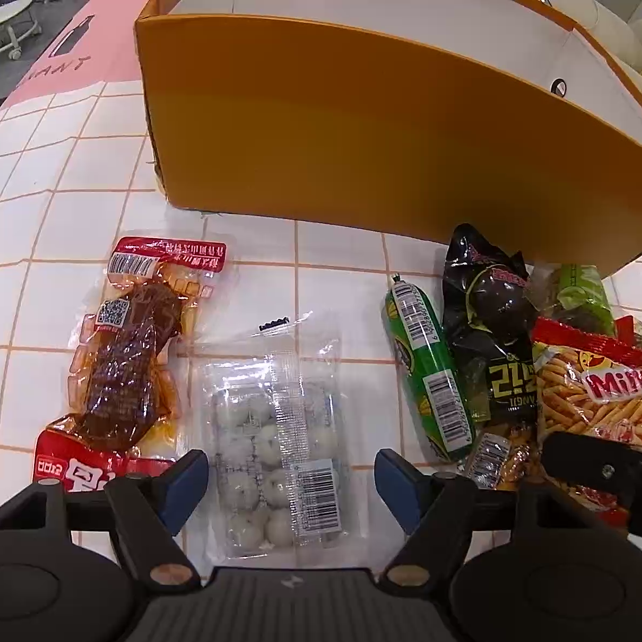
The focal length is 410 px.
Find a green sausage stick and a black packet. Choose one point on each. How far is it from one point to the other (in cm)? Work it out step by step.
Green sausage stick: pixel (414, 328), depth ≈ 17.3 cm
Black packet: pixel (489, 319), depth ≈ 17.5 cm
Difference across the image ≈ 4.0 cm
Depth difference = 17.5 - 17.3 = 0.2 cm
Total distance = sqrt(difference across the image^2 + depth difference^2) = sqrt(4.0^2 + 0.2^2) = 4.0 cm
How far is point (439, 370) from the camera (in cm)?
16.6
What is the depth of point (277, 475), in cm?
15.2
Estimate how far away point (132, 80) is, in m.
0.236
